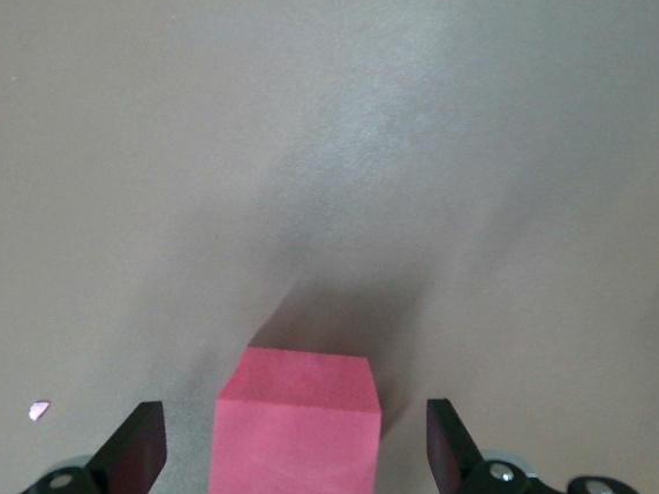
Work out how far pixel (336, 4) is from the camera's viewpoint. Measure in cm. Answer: Around 20.5cm.
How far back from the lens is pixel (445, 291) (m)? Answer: It's about 0.215m away.
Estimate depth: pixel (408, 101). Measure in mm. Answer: Roughly 209mm from the viewpoint.
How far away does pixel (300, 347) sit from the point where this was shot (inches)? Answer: The depth is 8.6in.
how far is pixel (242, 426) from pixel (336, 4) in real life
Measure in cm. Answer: About 18.6cm, straight-line.
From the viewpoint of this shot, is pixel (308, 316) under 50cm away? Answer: yes
